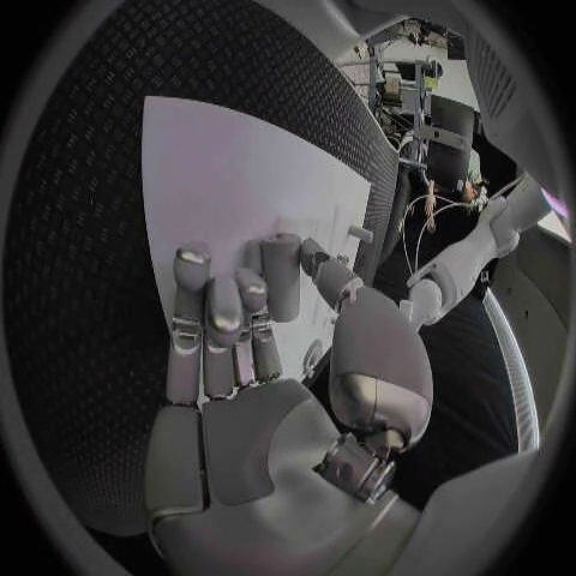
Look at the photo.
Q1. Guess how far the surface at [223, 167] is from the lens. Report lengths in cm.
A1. 9.6 centimetres, roughly.

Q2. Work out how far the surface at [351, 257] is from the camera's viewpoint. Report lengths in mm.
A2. Somewhere near 324 millimetres.

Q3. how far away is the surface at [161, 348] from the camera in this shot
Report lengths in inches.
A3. Looks like 3.9 inches.

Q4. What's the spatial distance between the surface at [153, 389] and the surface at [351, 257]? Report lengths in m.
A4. Roughly 0.359 metres.

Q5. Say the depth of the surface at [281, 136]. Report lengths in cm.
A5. Depth: 11.9 centimetres.

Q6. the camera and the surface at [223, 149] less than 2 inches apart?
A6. No

